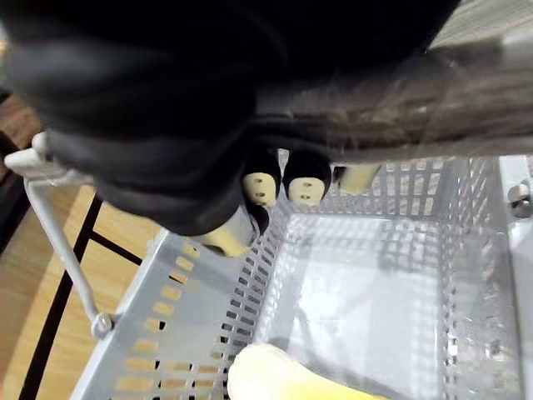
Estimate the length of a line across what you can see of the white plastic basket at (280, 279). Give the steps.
Actual size ≈ 24.0 cm
Opposite edges: (135, 279), (512, 279)
Apparent size = 512 - 135 = 377 px
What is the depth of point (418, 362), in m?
0.272
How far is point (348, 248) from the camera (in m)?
0.355
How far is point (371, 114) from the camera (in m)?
0.061
